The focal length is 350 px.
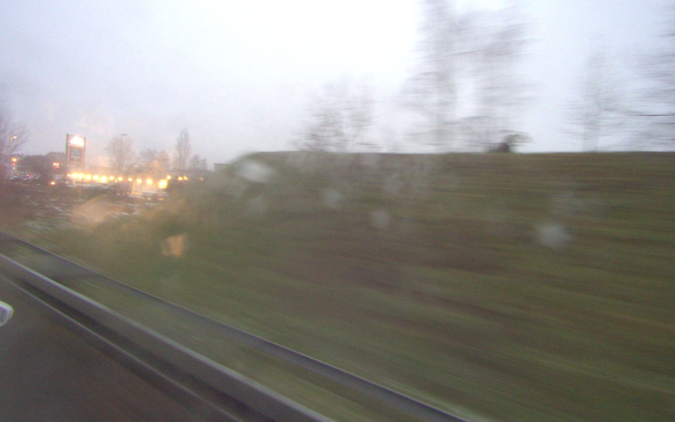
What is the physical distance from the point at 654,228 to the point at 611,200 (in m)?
0.83

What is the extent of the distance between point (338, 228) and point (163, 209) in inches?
281

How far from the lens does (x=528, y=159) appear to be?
7.43 m

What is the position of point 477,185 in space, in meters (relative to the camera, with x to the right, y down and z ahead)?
(2.83, -0.68, 7.08)

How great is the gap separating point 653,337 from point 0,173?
27107 millimetres

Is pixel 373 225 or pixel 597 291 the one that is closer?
pixel 597 291

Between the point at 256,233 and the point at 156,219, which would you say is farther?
the point at 156,219

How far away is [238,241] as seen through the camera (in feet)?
25.4

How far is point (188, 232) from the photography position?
877 cm

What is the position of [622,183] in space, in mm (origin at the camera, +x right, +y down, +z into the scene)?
(5022, -627, 6145)

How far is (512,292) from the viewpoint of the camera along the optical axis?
189 inches

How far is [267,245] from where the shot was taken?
23.7 ft

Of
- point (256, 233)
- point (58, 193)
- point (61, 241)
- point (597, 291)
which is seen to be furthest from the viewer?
point (58, 193)

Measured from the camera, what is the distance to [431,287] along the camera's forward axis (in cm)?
522

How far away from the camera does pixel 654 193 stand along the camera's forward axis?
5.73 meters

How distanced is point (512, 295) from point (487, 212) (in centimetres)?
194

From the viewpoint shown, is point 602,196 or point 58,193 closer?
point 602,196

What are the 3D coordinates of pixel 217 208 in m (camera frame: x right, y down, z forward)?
(-3.32, -0.33, 9.45)

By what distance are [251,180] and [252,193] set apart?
91cm

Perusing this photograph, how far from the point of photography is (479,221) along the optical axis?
6.14 meters

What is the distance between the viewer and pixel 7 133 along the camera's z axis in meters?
18.7

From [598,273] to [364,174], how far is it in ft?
16.7

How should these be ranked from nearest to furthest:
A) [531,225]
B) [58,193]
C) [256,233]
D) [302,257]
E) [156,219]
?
[531,225] → [302,257] → [256,233] → [156,219] → [58,193]
